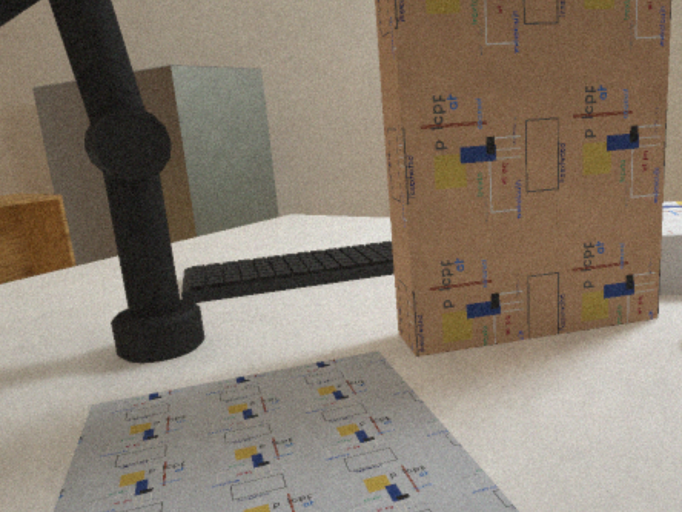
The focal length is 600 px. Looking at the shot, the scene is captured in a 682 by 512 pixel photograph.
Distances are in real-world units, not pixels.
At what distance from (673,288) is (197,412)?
438 millimetres

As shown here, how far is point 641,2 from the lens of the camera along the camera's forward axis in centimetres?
43.2

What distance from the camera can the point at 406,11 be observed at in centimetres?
41.0

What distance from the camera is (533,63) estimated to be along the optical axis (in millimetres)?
429

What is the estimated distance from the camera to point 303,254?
2.611ft

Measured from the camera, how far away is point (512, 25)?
422mm

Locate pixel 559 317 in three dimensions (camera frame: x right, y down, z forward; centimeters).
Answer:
(17.7, 5.0, 47.3)

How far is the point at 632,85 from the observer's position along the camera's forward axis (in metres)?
0.44

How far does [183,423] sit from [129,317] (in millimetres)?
155

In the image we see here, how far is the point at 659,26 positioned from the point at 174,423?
446 millimetres

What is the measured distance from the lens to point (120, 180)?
1.602 ft

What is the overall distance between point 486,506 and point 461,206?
0.23 meters

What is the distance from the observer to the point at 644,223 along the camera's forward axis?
468 mm

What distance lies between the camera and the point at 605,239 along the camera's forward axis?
46.6 centimetres

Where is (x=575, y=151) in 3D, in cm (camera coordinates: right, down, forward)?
(17.8, -8.0, 44.7)

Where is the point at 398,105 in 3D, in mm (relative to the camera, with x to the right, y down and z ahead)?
(41, -105, 425)
